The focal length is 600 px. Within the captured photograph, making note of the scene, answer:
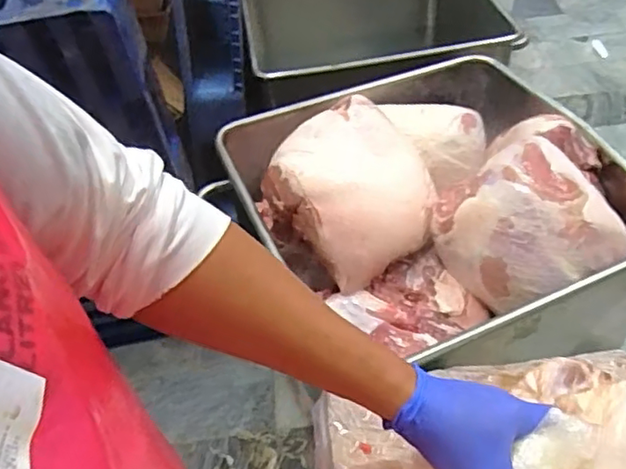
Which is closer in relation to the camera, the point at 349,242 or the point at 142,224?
the point at 142,224

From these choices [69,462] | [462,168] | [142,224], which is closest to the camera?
[69,462]

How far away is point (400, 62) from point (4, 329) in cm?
128.2

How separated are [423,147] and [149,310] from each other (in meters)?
0.90

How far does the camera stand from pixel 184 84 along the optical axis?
1483 millimetres

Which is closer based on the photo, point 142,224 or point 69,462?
point 69,462

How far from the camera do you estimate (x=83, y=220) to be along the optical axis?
35.5cm

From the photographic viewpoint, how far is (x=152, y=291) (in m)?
0.41

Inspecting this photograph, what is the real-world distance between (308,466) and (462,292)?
68.0cm

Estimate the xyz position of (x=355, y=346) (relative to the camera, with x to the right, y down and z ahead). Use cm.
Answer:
(3.1, 8.1, 43.2)

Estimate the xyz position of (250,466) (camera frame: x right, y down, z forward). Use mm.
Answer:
(-152, 565, 1477)

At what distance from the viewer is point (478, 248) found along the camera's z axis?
3.202ft

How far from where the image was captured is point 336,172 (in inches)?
40.62

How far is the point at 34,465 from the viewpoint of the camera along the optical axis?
0.24 metres

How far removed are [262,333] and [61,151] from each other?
0.18m

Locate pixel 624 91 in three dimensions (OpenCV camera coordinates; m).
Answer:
(1.159, -0.532, 2.176)

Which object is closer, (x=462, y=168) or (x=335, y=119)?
(x=335, y=119)

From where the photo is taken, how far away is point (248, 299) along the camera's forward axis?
42.1 centimetres

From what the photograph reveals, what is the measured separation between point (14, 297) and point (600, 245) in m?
0.87

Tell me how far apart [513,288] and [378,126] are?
0.38 m

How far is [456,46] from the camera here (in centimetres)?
136.2

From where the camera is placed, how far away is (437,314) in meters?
1.04

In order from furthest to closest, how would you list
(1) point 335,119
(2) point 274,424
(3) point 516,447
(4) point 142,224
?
(2) point 274,424, (1) point 335,119, (3) point 516,447, (4) point 142,224
